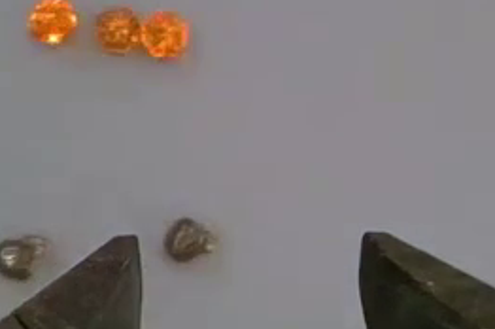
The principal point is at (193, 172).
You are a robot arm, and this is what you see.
(1) x, y, z in cm of the orange bead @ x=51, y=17 relative to the camera (x right, y up, z backward)?
Solution: (-6.6, 7.5, -30.3)
